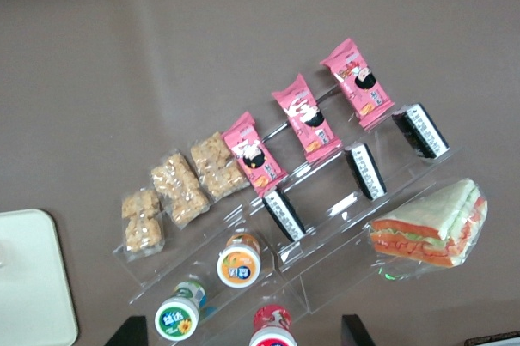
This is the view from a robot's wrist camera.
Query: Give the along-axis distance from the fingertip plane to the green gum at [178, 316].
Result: About 26.2 cm
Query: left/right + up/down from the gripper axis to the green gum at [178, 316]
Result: Left 11.0 cm, down 12.7 cm
